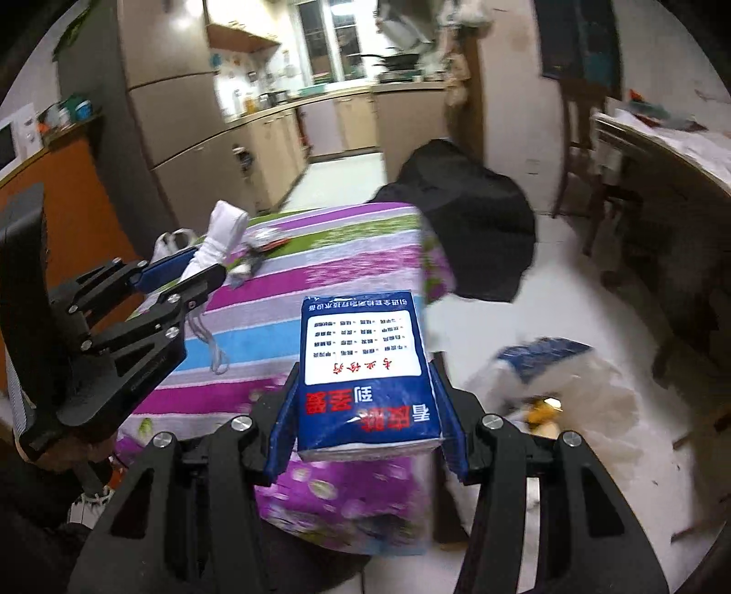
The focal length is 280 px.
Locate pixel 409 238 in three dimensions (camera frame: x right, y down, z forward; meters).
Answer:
(0.071, -0.109, 0.478)

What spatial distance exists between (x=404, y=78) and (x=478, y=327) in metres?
1.892

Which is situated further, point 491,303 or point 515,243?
point 515,243

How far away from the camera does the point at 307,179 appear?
256.2 centimetres

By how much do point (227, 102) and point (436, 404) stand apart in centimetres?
301.0

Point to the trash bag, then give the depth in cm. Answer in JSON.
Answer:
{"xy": [562, 389], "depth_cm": 31.8}

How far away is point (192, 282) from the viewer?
148 mm

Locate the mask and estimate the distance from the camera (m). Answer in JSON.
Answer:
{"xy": [219, 238], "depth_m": 0.174}

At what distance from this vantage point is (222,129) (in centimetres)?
107.8

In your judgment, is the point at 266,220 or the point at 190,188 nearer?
the point at 266,220

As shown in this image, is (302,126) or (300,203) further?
(302,126)

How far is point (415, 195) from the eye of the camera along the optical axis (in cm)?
121.4

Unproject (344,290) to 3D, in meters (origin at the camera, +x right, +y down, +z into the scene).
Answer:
(-0.035, -0.015, 0.402)

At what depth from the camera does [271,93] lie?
230.6 cm

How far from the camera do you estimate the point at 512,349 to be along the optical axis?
0.316 meters

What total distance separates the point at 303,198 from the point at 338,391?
7.641 ft

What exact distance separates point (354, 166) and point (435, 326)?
7.367 feet

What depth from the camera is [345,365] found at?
98mm

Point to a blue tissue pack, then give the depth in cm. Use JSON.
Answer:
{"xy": [366, 361], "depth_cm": 10.0}

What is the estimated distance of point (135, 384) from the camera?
86mm
